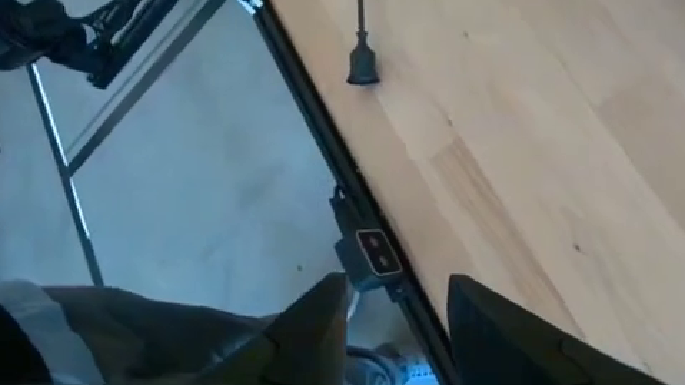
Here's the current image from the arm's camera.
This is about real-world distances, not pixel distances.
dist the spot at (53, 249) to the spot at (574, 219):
251.5 cm
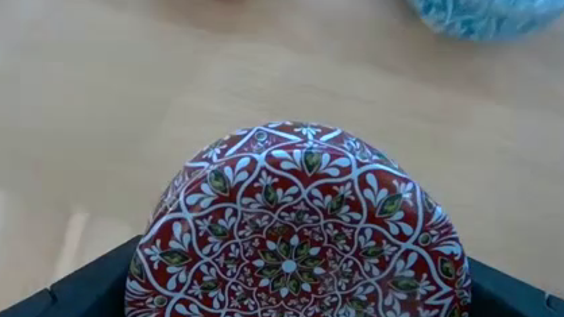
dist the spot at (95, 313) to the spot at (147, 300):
0.9 cm
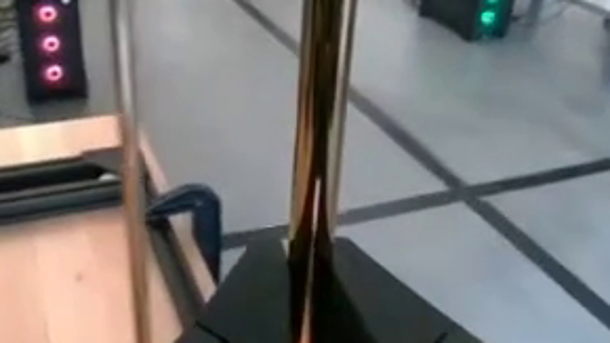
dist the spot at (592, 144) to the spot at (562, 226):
63.1 cm
